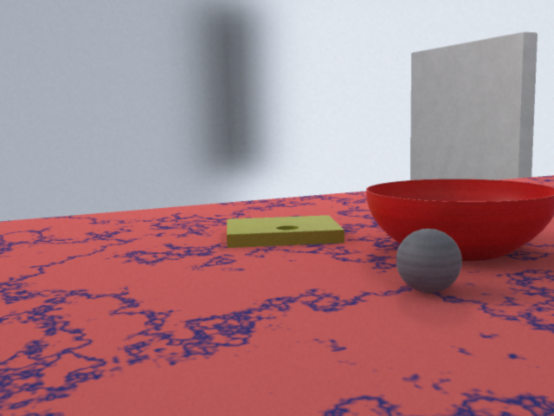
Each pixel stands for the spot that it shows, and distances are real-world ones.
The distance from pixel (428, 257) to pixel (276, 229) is 7.9 inches.
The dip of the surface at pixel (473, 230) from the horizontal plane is 63 degrees.
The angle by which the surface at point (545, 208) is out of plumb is 10 degrees.
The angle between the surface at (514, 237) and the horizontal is 51 degrees.
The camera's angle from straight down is 81 degrees.
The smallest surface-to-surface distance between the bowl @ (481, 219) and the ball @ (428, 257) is 1.4 inches.
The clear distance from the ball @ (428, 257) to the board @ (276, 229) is 5.3 inches.
